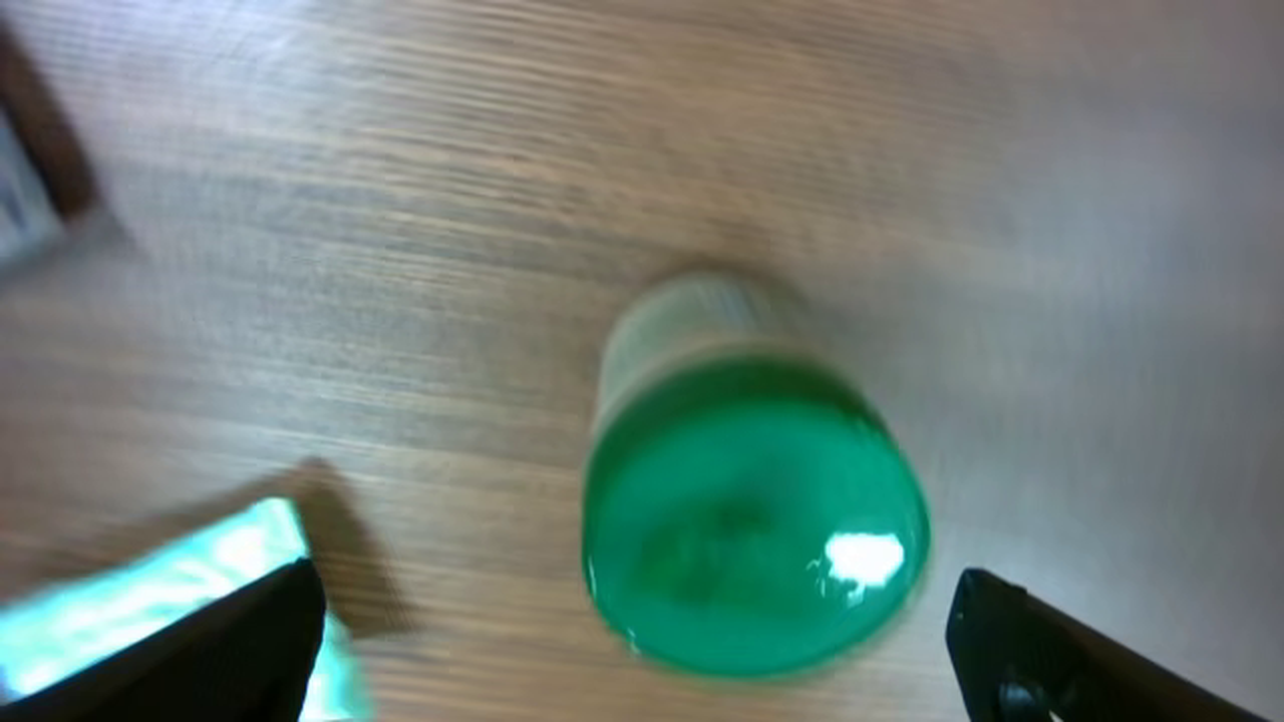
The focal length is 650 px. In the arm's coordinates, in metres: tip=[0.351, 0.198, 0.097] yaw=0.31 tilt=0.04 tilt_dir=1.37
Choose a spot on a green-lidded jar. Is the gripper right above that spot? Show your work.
Green-lidded jar: at (759, 538)
Going straight down, the gripper lands at: (633, 513)
Offset right in the picture ~ 0.022 m
Offset up in the picture ~ -0.003 m
Picture right, in the arm's axes = (cos(yaw), sin(yaw)) = (cos(0.31), sin(0.31)) = (0.952, 0.305)
Picture up, in the arm's axes = (-sin(yaw), cos(yaw)) = (-0.305, 0.952)
Move = offset right * picture right + offset up * picture up = 0.022 * (0.952, 0.305) + (-0.003) * (-0.305, 0.952) = (0.022, 0.004) m
Goal = tip + move = (0.351, 0.198) + (0.022, 0.004) = (0.373, 0.202) m
Distance to move = sqrt(0.022**2 + 0.004**2) = 0.022 m
Lined up (within 0.02 m)? 0.022 >= 0.02, so no
